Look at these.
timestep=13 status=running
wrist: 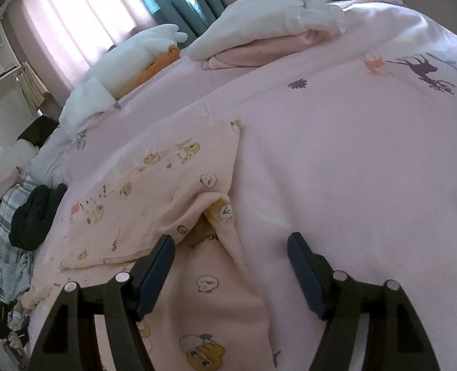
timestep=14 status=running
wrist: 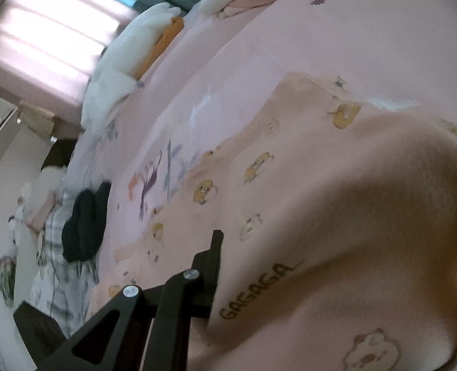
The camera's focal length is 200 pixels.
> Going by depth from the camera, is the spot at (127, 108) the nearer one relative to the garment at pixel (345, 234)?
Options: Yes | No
No
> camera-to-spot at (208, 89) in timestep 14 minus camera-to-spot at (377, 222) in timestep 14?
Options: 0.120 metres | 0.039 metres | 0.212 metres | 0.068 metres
0.212 metres
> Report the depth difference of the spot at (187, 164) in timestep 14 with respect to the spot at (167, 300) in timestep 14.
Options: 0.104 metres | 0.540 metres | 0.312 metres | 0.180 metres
0.180 metres
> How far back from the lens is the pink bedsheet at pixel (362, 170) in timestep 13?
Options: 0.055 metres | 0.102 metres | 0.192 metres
0.102 metres
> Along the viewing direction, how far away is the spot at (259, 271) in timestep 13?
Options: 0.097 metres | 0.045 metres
0.097 metres
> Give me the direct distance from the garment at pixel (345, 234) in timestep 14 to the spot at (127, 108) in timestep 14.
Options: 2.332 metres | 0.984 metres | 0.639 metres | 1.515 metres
0.639 metres
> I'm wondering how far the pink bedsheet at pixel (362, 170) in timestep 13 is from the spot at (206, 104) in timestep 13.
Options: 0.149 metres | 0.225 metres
0.225 metres
